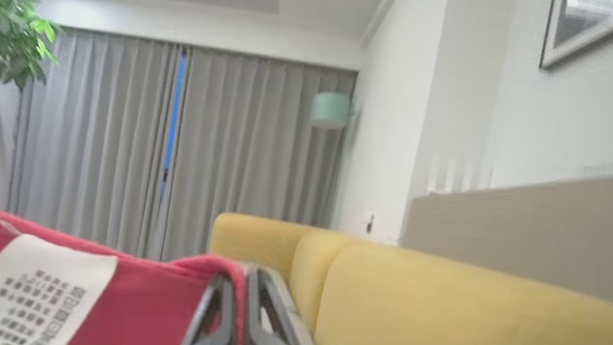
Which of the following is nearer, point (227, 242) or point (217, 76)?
point (227, 242)

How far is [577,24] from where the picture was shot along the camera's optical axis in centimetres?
143.7

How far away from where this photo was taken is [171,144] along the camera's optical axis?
3.557 m

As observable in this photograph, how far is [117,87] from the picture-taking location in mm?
3558

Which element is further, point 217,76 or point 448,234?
point 217,76

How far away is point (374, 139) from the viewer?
104.16 inches

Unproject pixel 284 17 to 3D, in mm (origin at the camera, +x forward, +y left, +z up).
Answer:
(3606, 198, 1238)

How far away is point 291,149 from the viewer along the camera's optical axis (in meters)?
3.664

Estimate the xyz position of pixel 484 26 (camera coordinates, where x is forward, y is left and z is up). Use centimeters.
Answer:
(191.0, -70.3, 57.5)

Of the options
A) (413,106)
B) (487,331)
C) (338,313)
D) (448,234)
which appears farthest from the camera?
(413,106)

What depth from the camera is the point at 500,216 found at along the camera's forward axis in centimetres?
110.1

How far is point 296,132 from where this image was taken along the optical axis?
368.6 centimetres

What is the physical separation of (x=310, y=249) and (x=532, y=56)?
1.162 m

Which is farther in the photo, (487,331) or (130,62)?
(130,62)

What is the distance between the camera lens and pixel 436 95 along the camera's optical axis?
6.086 feet

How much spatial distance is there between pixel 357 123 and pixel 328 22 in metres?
0.919

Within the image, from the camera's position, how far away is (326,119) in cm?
319.4

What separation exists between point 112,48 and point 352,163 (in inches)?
91.12

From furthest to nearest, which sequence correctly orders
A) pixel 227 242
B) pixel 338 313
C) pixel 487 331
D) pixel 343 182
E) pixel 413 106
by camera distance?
pixel 343 182 > pixel 227 242 > pixel 413 106 > pixel 338 313 > pixel 487 331

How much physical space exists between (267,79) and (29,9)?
6.155 feet

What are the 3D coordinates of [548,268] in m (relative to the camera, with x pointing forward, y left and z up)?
(0.867, -0.475, -0.193)

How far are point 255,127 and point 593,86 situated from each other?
8.629ft

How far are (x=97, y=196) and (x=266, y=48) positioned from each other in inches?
76.49
